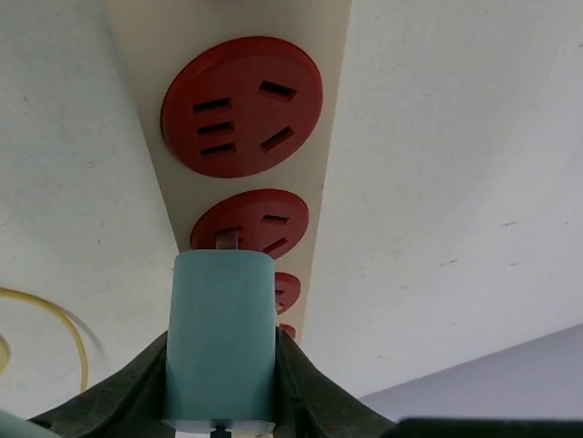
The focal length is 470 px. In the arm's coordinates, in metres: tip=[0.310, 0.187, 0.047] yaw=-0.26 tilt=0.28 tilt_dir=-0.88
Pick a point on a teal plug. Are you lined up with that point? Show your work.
Teal plug: pixel (221, 340)
Spot straight below the gripper: (198, 227)
Offset right in the picture: about -0.003 m
Offset up in the picture: about 0.033 m (as if seen from straight overhead; perspective puts the point's pixel below the landing spot)
Picture right, in the arm's axes = (cos(yaw), sin(yaw)) = (cos(-0.26), sin(-0.26)) = (0.966, -0.257)
Picture up, in the arm's axes = (-sin(yaw), cos(yaw)) = (0.257, 0.966)
Move = offset right * picture right + offset up * picture up = -0.003 * (0.966, -0.257) + 0.033 * (0.257, 0.966) = (0.006, 0.033) m
Target = tip + move = (0.310, 0.187) + (0.006, 0.033) = (0.316, 0.220) m
Distance to move = sqrt(0.006^2 + 0.033^2) = 0.034 m
Lined up (within 0.02 m)? 0.034 >= 0.02, so no
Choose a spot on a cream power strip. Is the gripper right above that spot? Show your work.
Cream power strip: pixel (327, 66)
Spot straight below the gripper: (198, 227)
Offset right in the picture: about 0.027 m
Offset up in the picture: about 0.083 m
Picture right, in the arm's axes = (cos(yaw), sin(yaw)) = (cos(-0.26), sin(-0.26)) = (0.966, -0.257)
Picture up, in the arm's axes = (-sin(yaw), cos(yaw)) = (0.257, 0.966)
Move = offset right * picture right + offset up * picture up = 0.027 * (0.966, -0.257) + 0.083 * (0.257, 0.966) = (0.047, 0.073) m
Target = tip + move = (0.310, 0.187) + (0.047, 0.073) = (0.357, 0.260) m
Distance to move = sqrt(0.047^2 + 0.073^2) = 0.087 m
Lined up (within 0.02 m)? 0.087 >= 0.02, so no
